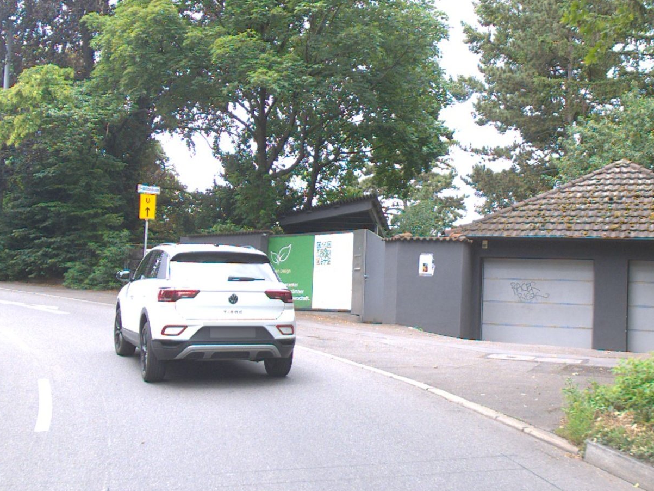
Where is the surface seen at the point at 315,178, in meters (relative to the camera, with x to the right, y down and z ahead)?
(-0.40, -2.22, 30.59)

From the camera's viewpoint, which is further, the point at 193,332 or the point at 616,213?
the point at 616,213

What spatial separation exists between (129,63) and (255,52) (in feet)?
10.9

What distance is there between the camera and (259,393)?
9.60m

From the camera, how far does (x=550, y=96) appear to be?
104 ft

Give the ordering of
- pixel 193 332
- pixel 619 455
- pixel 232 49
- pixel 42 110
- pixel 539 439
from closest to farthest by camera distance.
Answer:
pixel 619 455
pixel 539 439
pixel 193 332
pixel 232 49
pixel 42 110

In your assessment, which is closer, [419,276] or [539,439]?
[539,439]

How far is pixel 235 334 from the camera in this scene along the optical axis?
9.58 metres

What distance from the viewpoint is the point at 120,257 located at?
29.6 meters

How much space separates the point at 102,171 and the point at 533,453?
1070 inches

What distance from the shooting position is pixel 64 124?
2955cm

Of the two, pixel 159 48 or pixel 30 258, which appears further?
pixel 30 258

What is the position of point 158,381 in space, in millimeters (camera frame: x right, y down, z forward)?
(-1852, 1425, 9755)

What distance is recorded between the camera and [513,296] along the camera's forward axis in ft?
65.5

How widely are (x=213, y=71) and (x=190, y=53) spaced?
3.00 feet

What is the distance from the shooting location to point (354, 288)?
22.1m

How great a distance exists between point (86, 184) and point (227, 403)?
22539mm

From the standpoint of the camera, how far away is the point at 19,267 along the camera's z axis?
32.3 metres

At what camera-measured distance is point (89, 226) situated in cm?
3087

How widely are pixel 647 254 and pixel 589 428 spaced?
1279 centimetres

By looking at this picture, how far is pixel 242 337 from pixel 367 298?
11.9 meters

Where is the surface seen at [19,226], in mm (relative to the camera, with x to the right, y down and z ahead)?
(-11106, -659, 32319)

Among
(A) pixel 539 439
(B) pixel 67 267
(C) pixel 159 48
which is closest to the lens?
(A) pixel 539 439
